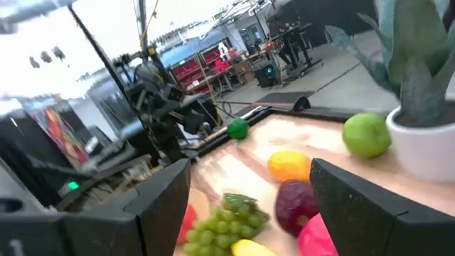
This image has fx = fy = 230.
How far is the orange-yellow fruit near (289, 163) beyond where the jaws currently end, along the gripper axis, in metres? 0.250
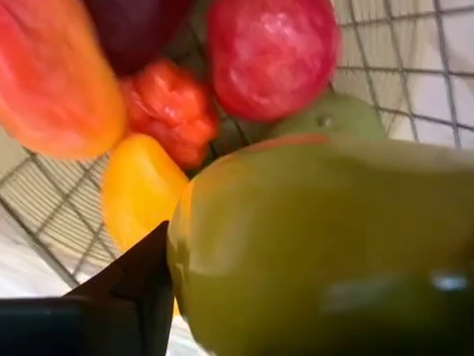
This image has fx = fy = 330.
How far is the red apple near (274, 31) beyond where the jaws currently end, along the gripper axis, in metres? 0.083
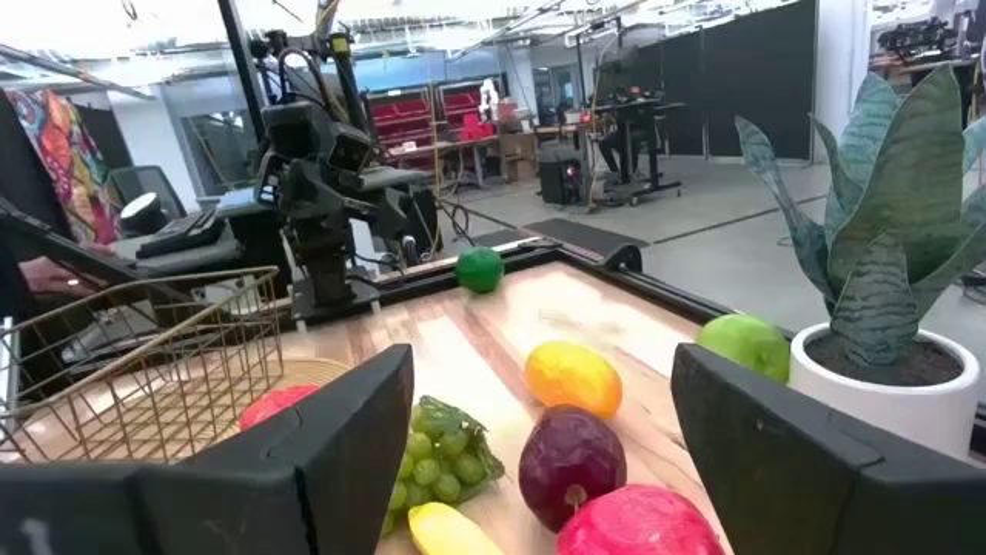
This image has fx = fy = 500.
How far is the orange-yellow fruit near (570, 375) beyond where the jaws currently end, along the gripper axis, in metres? 0.249
